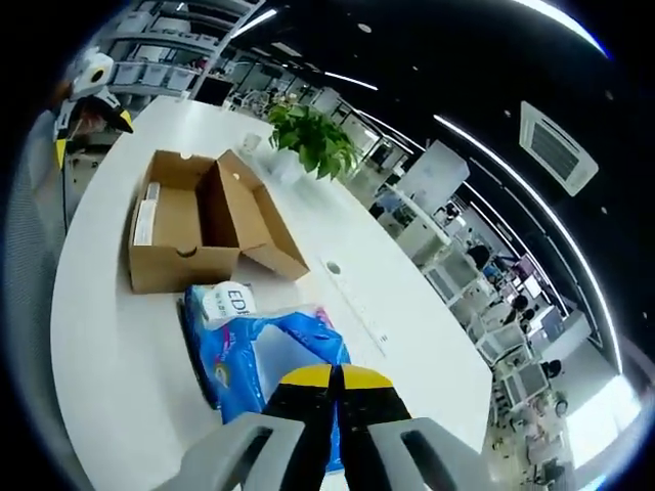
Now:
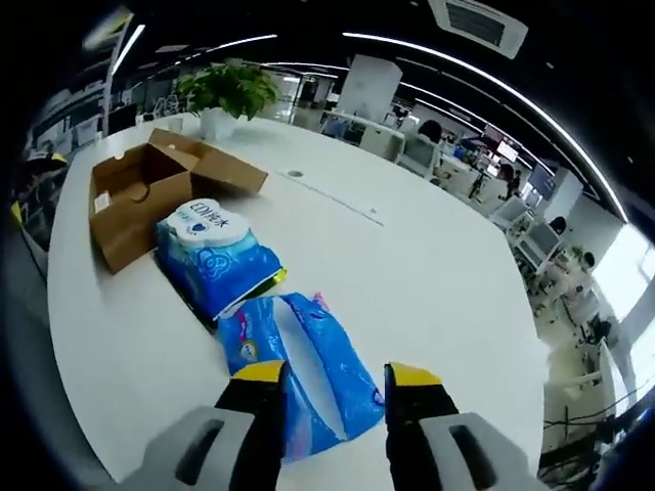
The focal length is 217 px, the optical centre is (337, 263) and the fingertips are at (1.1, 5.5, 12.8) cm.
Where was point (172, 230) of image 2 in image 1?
[204, 312]
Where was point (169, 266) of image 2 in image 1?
[189, 332]
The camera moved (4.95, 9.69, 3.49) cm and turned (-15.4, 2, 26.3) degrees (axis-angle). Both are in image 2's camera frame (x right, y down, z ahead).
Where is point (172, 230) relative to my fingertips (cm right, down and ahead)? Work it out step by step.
Same point in image 1: (204, 312)
Lens distortion: too large to triangulate
Estimated depth ≈ 17.4 cm
Right of the camera ≈ -17.0 cm
Down from the camera ≈ -3.4 cm
Offset = (right, down, depth) − fingertips = (-17.0, -3.4, 17.4) − (1.1, 5.5, 12.8) = (-18.1, -8.9, 4.6) cm
If I closed now, would that point be between the fingertips? no
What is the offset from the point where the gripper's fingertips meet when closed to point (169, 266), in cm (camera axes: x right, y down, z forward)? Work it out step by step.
Same point in image 1: (189, 332)
Lens distortion: too large to triangulate
Estimated depth ≈ 19.3 cm
Right of the camera ≈ -19.2 cm
Down from the camera ≈ 0.4 cm
Offset = (right, down, depth) − fingertips = (-19.2, 0.4, 19.3) − (1.1, 5.5, 12.8) = (-20.3, -5.1, 6.5) cm
If I closed now, would that point be between the fingertips? no
